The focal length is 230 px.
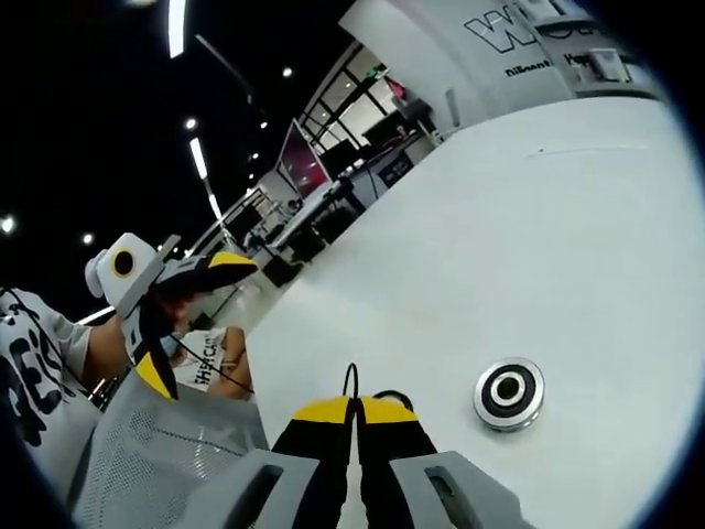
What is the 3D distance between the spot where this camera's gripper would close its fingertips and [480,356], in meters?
0.086

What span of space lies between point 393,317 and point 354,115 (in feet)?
12.564

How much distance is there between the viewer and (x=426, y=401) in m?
0.143

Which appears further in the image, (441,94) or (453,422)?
(441,94)

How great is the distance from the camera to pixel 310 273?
55.7cm

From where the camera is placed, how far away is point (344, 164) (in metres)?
2.243

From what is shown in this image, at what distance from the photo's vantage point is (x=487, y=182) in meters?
0.318

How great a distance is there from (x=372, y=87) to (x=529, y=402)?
363.2 centimetres

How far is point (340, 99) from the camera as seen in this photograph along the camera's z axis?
286.2cm

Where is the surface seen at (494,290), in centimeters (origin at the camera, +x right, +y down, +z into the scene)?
(11.9, 0.7, 17.4)

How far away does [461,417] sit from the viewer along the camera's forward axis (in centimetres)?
11.8

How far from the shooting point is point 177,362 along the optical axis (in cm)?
69.0

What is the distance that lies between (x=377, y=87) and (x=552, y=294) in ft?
11.533

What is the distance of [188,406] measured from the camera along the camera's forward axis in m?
0.211

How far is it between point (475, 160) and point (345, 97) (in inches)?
138.48

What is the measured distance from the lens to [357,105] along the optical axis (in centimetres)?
280.9

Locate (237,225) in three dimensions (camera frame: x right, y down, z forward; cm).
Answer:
(-175.4, -84.7, 311.2)

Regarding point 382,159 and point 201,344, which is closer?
point 201,344

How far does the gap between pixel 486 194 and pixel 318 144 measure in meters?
4.434

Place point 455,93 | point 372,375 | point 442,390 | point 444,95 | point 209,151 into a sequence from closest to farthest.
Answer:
point 442,390 → point 372,375 → point 455,93 → point 444,95 → point 209,151

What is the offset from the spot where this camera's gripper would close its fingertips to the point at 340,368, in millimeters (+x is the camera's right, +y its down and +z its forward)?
(-18, 28, 104)

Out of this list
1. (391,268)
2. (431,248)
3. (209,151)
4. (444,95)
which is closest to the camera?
(431,248)

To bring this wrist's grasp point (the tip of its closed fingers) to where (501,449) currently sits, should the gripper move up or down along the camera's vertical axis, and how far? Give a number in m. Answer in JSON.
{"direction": "down", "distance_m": 0.031}

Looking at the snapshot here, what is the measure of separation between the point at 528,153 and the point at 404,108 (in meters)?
2.051

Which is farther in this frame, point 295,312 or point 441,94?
point 441,94

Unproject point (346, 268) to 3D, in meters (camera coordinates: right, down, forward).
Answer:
(-0.015, -0.025, 0.425)

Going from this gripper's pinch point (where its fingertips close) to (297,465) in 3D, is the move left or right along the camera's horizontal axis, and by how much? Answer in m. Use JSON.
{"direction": "left", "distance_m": 0.020}
